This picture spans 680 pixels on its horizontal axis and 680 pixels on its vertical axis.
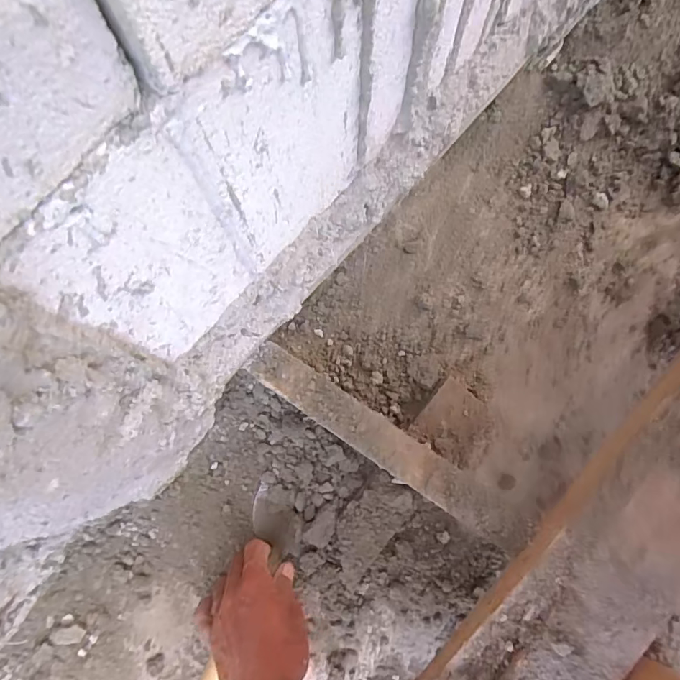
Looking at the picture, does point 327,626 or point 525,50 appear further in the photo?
point 327,626

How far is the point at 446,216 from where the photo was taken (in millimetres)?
561

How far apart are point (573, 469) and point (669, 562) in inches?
7.09

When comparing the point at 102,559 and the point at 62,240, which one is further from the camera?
the point at 102,559

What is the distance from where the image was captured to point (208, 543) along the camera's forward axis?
498 mm

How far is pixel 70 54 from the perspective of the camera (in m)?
0.138

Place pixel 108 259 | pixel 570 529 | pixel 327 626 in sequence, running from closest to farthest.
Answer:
pixel 108 259 → pixel 570 529 → pixel 327 626

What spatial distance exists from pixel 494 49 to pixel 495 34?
0.048 feet

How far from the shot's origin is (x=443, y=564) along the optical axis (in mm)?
514

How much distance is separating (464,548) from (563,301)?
12.21 inches

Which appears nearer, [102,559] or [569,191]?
[102,559]

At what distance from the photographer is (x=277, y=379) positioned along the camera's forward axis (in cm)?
46.0

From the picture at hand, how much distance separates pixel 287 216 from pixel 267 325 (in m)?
0.109

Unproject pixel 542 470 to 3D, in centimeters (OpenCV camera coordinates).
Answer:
(23.4, 15.1, 55.0)

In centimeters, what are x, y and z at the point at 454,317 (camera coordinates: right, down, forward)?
(13.5, -2.7, 56.0)

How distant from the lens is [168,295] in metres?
0.275

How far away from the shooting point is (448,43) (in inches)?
13.37

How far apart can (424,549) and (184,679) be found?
10.92 inches

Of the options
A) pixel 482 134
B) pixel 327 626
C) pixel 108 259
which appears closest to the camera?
pixel 108 259

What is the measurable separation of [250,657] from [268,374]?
231mm

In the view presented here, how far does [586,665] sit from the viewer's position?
36.4cm

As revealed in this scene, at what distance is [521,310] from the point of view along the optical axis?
1.869ft

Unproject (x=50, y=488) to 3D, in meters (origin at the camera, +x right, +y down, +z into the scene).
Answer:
(-0.152, 0.078, 0.250)
